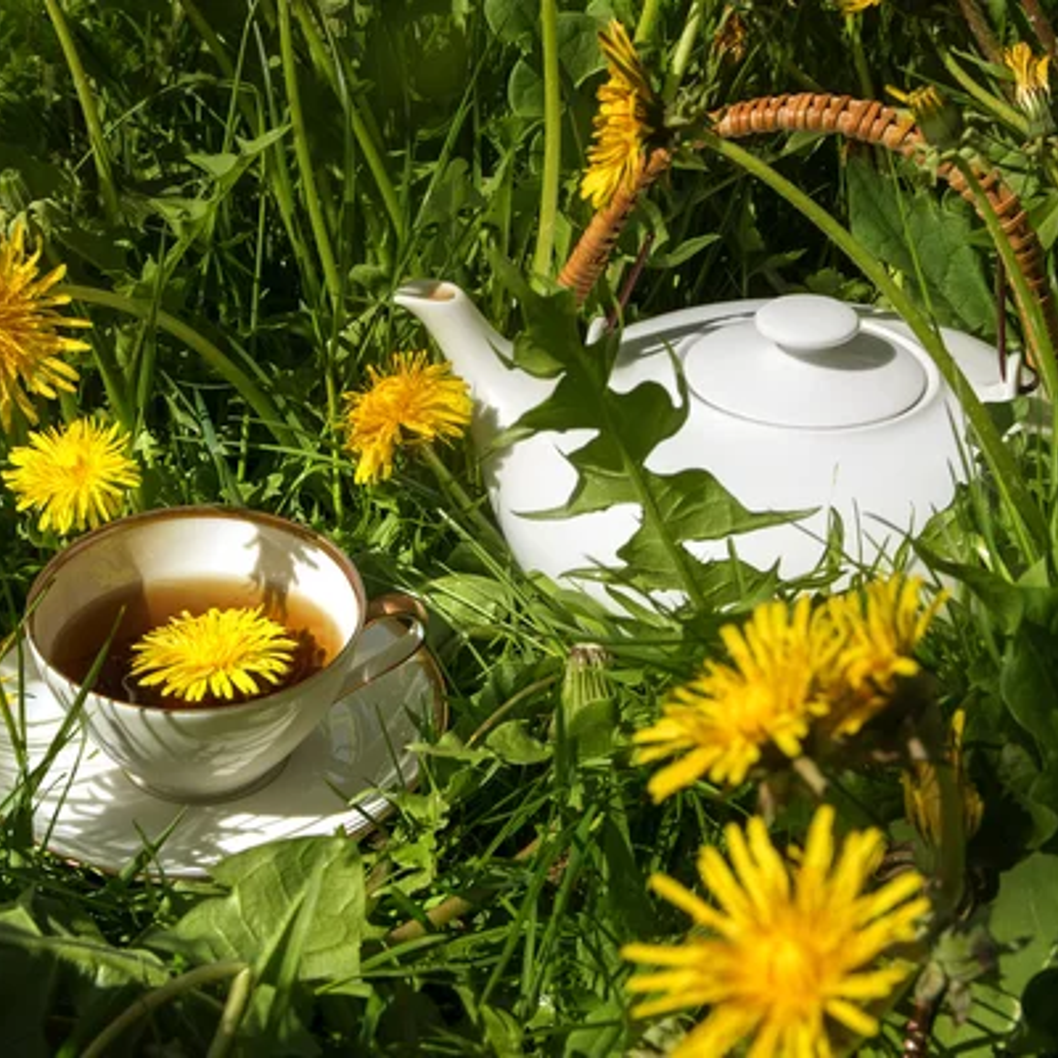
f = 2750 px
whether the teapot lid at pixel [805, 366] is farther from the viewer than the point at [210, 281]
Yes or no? No.
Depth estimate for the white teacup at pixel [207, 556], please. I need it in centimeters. 90.6 cm.
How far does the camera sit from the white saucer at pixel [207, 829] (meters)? 0.852 m.
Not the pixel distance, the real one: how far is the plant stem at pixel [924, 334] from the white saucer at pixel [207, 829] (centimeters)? 26.5 cm.
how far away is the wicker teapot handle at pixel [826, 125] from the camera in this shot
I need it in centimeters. 83.2 cm.
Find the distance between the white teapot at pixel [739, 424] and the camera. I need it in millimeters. 869 mm.
